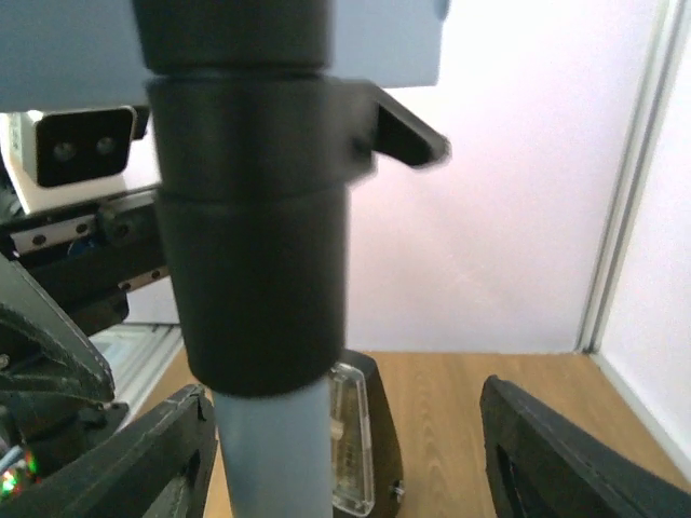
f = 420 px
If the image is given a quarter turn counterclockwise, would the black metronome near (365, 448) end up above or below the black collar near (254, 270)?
above
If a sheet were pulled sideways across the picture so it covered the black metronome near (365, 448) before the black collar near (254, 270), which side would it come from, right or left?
right
